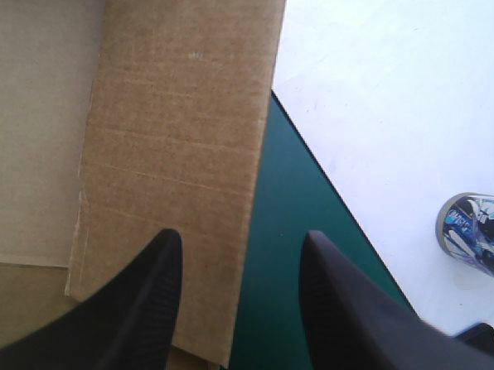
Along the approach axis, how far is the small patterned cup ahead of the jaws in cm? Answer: Approximately 13.6 centimeters.
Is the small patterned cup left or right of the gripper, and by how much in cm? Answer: 15.5 centimeters right.
